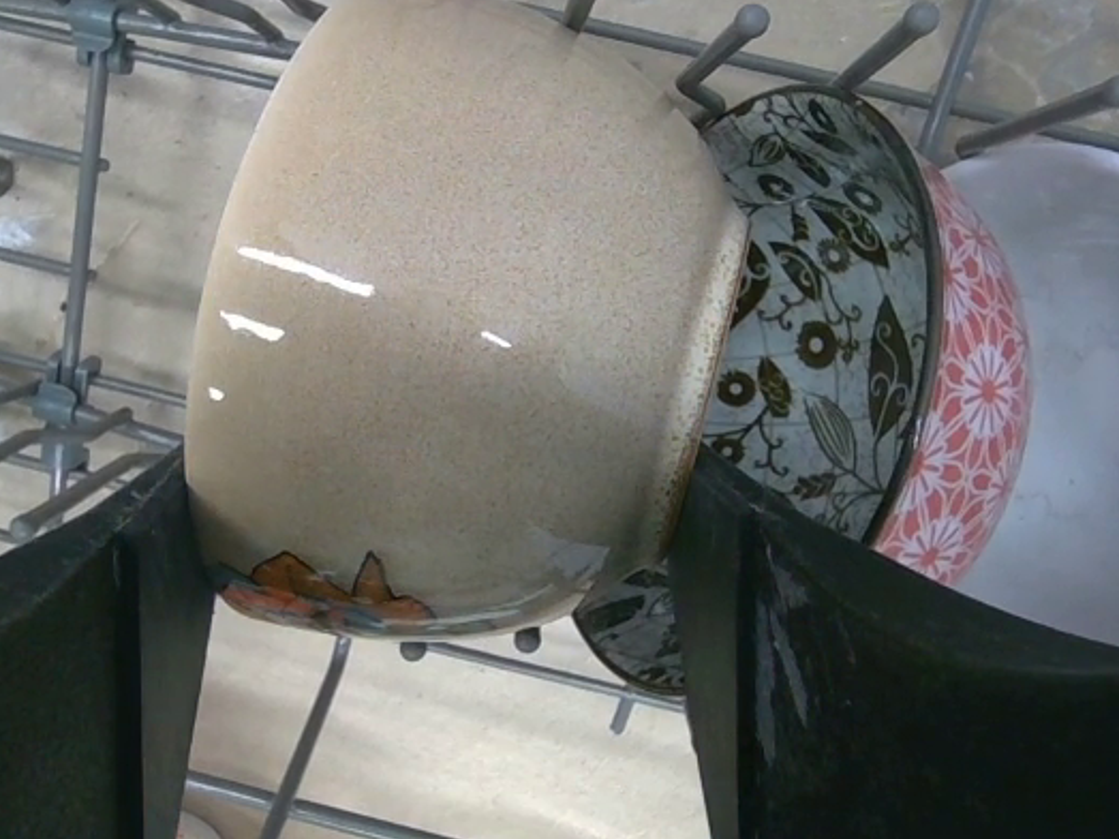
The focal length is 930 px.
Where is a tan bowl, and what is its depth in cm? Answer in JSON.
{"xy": [473, 277], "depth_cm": 11.2}
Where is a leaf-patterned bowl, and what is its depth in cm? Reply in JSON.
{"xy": [869, 401], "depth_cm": 12.8}
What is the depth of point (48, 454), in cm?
25.5
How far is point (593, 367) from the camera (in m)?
0.114
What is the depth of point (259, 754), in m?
0.329
